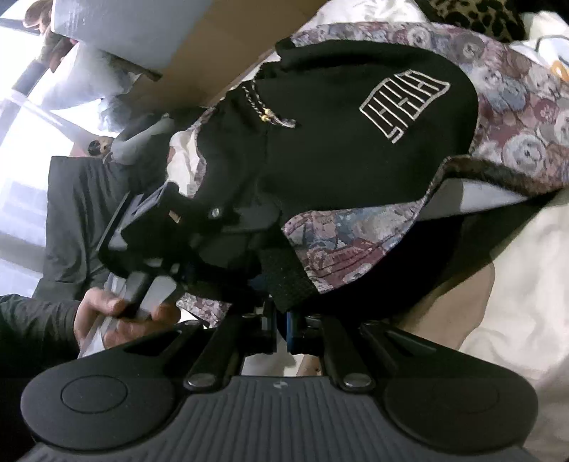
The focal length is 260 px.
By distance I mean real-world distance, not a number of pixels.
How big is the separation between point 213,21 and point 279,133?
0.485 meters

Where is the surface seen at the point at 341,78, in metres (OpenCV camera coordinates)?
(0.074, -0.208, 0.282)

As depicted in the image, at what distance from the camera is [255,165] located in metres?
0.370

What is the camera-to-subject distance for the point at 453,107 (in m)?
0.162

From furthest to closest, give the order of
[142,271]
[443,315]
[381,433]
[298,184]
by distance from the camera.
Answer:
[298,184], [142,271], [443,315], [381,433]

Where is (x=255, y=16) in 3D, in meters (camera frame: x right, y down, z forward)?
(-0.067, -0.548, 0.460)

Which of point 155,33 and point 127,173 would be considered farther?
point 127,173

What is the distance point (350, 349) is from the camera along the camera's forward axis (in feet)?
0.236

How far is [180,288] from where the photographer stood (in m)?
0.201

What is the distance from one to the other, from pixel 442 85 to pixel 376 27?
13.6 cm

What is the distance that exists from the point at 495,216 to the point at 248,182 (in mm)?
312

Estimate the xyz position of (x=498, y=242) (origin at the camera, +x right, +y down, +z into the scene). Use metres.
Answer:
(0.151, 0.000, 0.139)

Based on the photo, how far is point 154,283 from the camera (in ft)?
0.677

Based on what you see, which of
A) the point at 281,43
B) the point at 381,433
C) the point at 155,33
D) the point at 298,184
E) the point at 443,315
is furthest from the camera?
the point at 155,33

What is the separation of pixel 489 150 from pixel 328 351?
0.625 feet

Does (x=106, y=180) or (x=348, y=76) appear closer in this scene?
(x=348, y=76)

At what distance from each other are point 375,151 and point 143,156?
0.800 meters

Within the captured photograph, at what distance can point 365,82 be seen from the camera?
25.3cm

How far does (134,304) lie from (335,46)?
394 mm

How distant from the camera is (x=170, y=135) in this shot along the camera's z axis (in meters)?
0.778

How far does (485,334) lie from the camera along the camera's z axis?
13.2cm

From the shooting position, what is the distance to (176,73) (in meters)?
0.707

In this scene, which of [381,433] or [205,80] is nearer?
[381,433]
